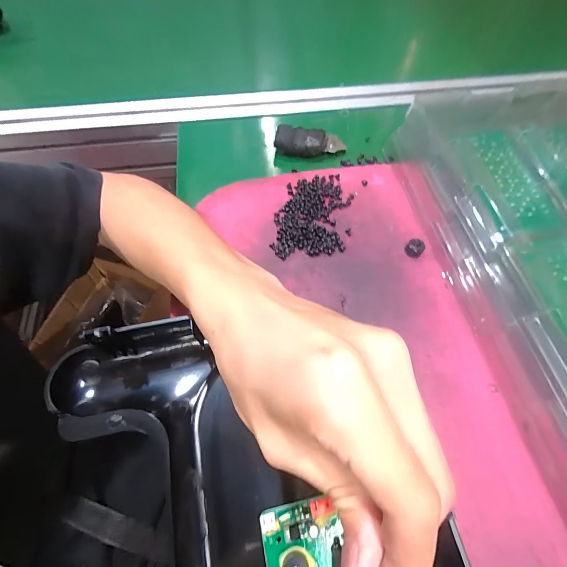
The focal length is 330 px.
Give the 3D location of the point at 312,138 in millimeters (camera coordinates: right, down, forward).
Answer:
(29, -145, 330)

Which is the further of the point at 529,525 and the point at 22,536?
the point at 22,536

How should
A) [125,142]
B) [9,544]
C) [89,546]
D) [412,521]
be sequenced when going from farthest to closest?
[125,142]
[89,546]
[9,544]
[412,521]

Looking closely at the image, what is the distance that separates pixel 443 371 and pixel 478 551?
103 millimetres

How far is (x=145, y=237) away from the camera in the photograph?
0.753 feet

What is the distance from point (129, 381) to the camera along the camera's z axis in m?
0.227

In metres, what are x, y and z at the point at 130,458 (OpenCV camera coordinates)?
(-0.177, 0.203, 0.391)

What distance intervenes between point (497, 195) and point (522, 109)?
0.329 feet

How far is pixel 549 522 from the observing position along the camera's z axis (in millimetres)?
202

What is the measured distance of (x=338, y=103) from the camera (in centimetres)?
38.9

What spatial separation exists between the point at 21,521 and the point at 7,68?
0.543 m

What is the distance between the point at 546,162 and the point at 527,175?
0.024 m

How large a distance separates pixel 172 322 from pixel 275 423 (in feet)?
0.370

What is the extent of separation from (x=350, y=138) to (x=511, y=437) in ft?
0.996

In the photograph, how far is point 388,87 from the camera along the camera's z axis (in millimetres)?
392

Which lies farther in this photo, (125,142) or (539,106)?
(125,142)

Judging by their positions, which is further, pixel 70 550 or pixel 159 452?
pixel 159 452

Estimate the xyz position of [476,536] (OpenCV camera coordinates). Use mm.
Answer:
(114, 149, 198)

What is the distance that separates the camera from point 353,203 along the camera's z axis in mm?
308

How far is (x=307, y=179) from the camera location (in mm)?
317

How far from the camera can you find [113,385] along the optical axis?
0.224 meters

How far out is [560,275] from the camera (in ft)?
0.757

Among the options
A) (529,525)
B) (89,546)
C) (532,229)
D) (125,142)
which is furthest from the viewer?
(125,142)
